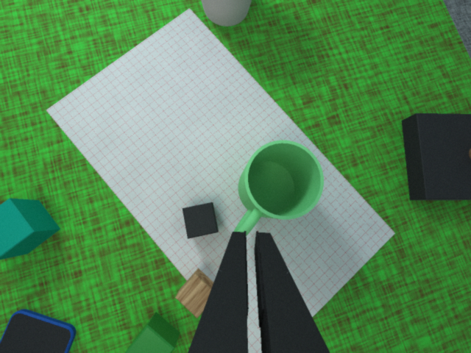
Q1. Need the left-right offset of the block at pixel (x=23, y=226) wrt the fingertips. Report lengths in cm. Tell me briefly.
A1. Close to 22.1 cm left.

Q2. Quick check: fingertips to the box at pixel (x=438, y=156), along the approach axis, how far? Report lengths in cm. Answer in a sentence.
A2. The box at pixel (x=438, y=156) is 17.7 cm ahead.

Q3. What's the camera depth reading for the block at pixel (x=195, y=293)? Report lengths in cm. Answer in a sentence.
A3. It's roughly 26.3 cm from the lens.

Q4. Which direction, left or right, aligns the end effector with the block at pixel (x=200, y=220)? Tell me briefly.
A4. Going by the photo, left.

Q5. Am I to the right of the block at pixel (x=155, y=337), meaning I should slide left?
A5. yes

